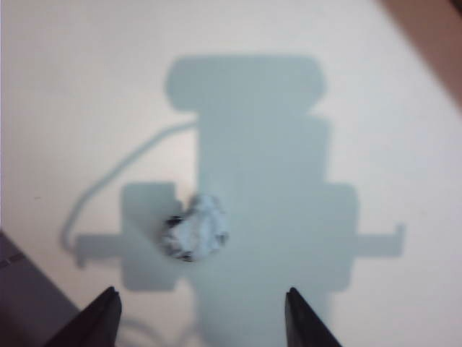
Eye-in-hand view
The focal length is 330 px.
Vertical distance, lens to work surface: 18.4 cm
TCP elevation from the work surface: 9.4 cm
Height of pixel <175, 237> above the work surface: 2.6 cm
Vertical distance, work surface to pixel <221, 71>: 0.0 cm
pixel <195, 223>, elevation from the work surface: 2.0 cm
